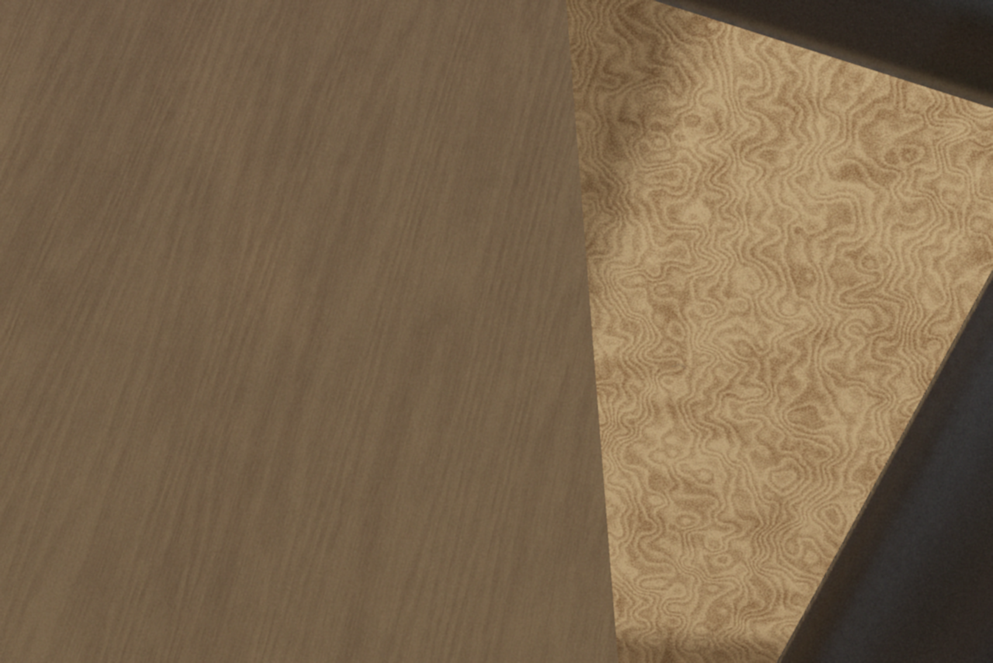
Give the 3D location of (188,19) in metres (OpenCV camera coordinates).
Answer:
(-0.238, -0.242, 2.631)

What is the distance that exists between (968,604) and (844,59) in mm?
89

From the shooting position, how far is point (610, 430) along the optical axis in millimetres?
1097

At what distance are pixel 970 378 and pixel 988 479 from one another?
0.016 meters

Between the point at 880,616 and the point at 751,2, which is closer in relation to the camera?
the point at 751,2

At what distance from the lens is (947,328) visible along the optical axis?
3.445 ft

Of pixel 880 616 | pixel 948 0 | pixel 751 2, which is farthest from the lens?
pixel 880 616

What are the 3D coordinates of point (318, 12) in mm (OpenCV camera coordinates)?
(-137, -246, 2624)

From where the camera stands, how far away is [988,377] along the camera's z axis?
1.701 ft

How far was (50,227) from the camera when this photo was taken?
2.431 meters

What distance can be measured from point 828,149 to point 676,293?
74 millimetres

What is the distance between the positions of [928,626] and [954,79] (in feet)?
0.314

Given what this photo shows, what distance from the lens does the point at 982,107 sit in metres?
0.996

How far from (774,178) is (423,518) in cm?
115.1

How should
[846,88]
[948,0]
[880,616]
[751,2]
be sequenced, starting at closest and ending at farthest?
[948,0]
[751,2]
[880,616]
[846,88]

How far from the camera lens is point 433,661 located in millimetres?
2053

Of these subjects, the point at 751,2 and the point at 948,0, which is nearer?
the point at 948,0

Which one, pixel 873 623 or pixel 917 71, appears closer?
pixel 917 71

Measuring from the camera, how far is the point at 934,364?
3.477 ft

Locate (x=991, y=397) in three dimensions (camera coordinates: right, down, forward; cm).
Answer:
(7.6, 1.0, 51.9)

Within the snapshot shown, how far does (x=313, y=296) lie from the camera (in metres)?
2.344

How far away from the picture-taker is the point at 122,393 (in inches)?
89.66

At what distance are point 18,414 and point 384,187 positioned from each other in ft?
1.092
